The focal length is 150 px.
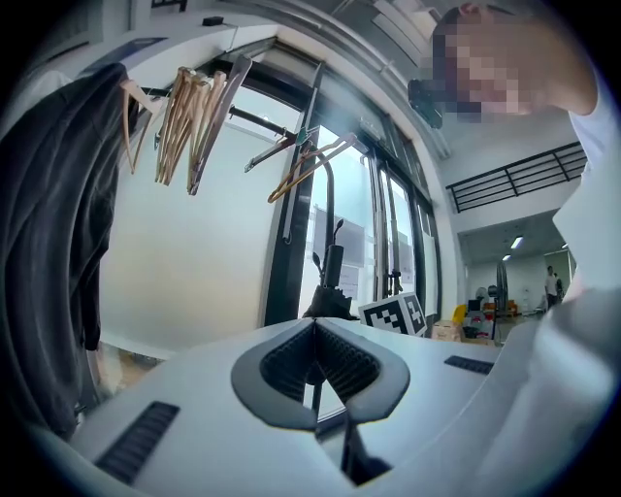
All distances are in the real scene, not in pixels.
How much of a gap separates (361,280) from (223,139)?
1.180 m

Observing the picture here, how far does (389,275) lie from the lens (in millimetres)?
1023

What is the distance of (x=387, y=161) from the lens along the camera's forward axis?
142.4cm

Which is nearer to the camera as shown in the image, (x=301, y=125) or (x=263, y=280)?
(x=263, y=280)

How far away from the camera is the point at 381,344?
67 millimetres

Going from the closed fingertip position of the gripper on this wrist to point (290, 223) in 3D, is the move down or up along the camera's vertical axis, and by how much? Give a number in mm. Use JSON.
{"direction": "up", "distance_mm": 156}

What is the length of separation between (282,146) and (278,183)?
407 millimetres

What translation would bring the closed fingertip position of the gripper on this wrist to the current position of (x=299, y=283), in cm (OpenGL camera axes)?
(-6.8, -12.0, -56.9)

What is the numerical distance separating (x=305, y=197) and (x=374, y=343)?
0.790 meters

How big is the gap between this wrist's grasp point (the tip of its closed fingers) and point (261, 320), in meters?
0.561

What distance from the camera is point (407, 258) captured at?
1.331 m

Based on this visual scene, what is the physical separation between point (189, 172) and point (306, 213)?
0.555m

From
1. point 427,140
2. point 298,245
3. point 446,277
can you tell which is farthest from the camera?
point 427,140

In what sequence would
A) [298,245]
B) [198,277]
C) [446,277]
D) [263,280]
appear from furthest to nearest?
[446,277] → [298,245] → [263,280] → [198,277]

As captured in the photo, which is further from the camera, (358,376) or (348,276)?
(348,276)

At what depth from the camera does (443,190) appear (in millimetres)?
2161

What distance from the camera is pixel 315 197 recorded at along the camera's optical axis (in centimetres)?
83.8

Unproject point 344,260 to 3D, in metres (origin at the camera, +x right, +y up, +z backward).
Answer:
(0.199, -0.080, -0.873)

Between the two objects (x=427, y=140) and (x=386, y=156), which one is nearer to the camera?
(x=386, y=156)

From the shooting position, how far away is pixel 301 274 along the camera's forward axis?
69.3 centimetres

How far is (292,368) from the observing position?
75mm

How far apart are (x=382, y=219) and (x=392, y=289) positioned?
0.556 m

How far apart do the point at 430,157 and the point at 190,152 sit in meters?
3.808

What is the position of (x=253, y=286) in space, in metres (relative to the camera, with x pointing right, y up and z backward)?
(-0.253, -0.172, -0.599)

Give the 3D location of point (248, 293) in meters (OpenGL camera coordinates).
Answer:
(-0.271, -0.199, -0.584)

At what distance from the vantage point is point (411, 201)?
1624 mm

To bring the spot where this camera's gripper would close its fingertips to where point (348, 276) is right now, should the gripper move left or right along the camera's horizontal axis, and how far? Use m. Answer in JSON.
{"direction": "right", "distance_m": 0.216}
